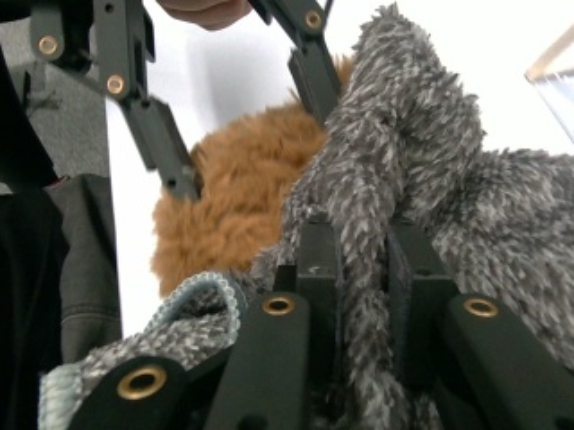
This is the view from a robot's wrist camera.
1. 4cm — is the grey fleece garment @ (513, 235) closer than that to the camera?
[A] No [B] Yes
[A] No
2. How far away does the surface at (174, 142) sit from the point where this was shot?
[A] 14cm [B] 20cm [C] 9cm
[A] 14cm
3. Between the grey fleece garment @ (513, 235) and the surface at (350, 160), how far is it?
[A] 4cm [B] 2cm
[A] 4cm
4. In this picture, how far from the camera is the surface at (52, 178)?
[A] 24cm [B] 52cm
[B] 52cm
